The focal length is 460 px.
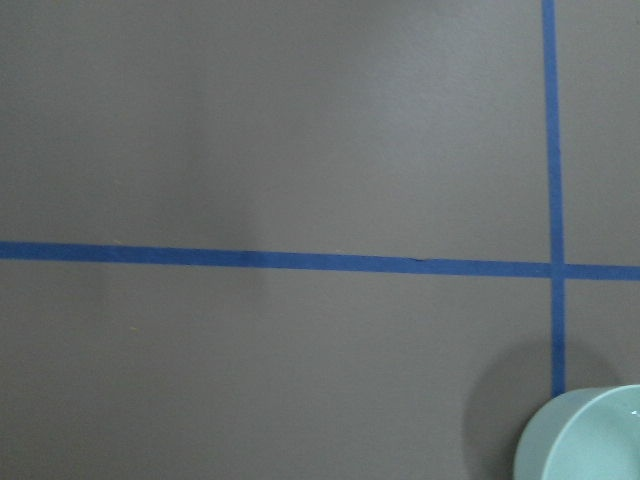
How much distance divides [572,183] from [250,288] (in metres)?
0.225

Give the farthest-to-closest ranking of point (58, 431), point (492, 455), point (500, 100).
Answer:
point (500, 100)
point (492, 455)
point (58, 431)

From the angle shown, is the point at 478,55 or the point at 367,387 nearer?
the point at 367,387

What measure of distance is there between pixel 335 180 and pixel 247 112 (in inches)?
2.67

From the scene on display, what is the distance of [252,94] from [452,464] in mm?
258

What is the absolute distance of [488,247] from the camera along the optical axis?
11.79 inches

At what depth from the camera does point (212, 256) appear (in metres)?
0.273

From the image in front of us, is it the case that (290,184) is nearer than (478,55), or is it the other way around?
(290,184)

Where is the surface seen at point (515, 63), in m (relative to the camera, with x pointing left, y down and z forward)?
(-0.132, -0.121, 0.314)

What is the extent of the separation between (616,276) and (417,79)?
0.616ft

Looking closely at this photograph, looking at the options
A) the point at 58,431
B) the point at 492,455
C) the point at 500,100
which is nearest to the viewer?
the point at 58,431

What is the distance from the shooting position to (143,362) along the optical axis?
0.861 feet

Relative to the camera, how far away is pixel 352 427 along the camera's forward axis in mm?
277

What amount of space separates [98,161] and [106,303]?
0.269 feet

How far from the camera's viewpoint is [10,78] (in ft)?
0.870

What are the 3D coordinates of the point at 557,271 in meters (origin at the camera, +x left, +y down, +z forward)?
(-0.156, 0.019, 0.306)

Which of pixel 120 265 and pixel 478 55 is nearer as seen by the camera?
pixel 120 265

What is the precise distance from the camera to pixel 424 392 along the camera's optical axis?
0.285 meters

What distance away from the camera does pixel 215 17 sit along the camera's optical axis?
0.939 ft

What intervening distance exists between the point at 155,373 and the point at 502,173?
9.77 inches

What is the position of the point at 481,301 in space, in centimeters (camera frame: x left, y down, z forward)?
(-10.3, 3.8, 29.5)

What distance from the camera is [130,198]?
269 millimetres

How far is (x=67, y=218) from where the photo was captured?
0.263m
